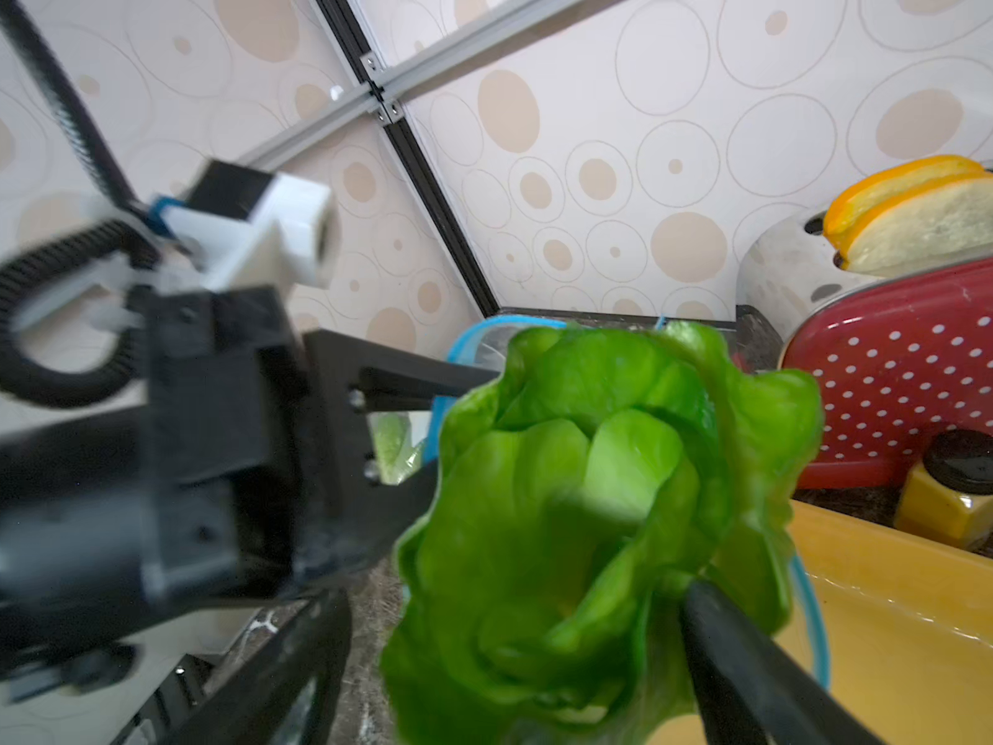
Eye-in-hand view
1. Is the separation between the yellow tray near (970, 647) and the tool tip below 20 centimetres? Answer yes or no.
no
